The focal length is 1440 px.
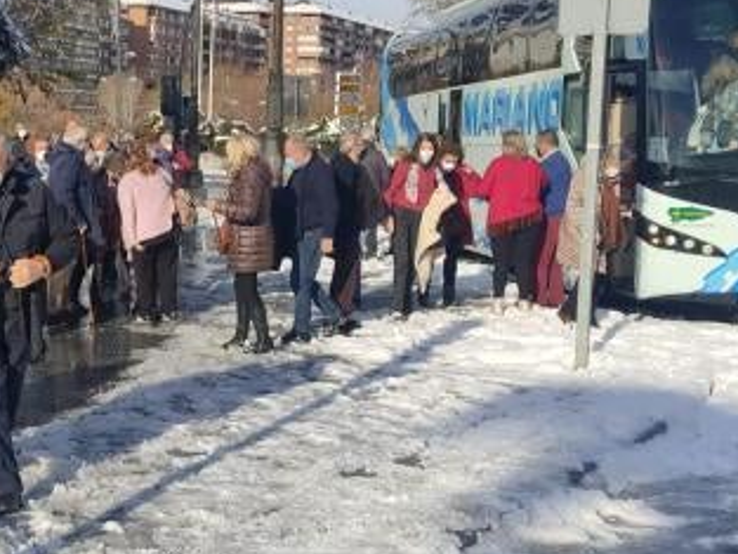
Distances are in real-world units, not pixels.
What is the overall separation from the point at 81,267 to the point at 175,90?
10867 millimetres

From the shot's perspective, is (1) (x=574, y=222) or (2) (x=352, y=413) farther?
(1) (x=574, y=222)

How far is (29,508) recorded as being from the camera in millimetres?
6605

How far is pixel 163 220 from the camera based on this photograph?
12.7m

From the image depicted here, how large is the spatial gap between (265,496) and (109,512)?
0.84m

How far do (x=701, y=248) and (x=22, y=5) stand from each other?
2764 cm

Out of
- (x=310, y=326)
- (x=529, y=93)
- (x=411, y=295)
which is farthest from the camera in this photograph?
(x=529, y=93)

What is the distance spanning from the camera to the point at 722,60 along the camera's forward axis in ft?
45.6

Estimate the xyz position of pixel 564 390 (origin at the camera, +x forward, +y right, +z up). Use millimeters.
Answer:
(10365, 1370, -802)

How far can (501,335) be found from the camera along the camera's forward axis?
1255 cm

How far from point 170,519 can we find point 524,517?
1728 mm

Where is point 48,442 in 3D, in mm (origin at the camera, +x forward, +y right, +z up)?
(8118, -1838, -948)

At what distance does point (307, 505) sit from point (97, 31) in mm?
52305

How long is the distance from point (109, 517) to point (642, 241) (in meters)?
8.30

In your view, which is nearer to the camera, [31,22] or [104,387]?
[104,387]

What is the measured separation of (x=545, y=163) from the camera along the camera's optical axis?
14.4 m

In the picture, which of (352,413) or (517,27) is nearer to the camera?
(352,413)

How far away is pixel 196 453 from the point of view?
315 inches

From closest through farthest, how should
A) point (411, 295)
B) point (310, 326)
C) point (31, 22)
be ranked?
point (310, 326), point (411, 295), point (31, 22)

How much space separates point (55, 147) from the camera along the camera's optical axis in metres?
12.1

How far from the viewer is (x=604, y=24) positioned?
10.6m

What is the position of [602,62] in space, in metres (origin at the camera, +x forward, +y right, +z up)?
(10.60, 1.66, 1.54)

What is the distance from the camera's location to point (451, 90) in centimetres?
2209
